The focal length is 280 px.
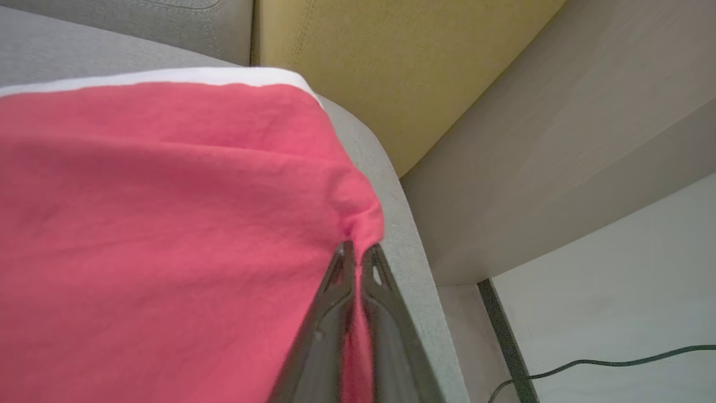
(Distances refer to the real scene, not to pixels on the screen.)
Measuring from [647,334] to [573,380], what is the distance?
16.1 cm

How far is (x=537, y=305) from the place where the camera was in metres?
0.602

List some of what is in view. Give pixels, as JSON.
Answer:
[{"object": "red garment", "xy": [158, 226]}]

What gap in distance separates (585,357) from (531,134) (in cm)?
44.5

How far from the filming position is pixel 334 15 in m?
0.315

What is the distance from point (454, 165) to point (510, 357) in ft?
1.584

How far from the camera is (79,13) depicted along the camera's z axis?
276 millimetres

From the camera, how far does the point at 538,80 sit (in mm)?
399

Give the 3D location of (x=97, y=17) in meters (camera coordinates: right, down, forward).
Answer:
(-0.263, -0.187, 0.285)

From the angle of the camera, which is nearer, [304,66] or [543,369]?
[304,66]

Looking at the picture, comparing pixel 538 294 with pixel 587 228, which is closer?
pixel 587 228

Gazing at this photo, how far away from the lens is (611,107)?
324mm

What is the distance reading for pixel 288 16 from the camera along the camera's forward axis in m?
0.344

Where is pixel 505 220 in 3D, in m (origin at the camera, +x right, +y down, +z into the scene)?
(0.222, 0.028, 0.427)

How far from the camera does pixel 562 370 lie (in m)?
0.535

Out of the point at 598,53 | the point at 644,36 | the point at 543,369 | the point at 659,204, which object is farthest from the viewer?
the point at 543,369

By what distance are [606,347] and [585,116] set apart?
0.428 m

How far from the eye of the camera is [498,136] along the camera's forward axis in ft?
1.460
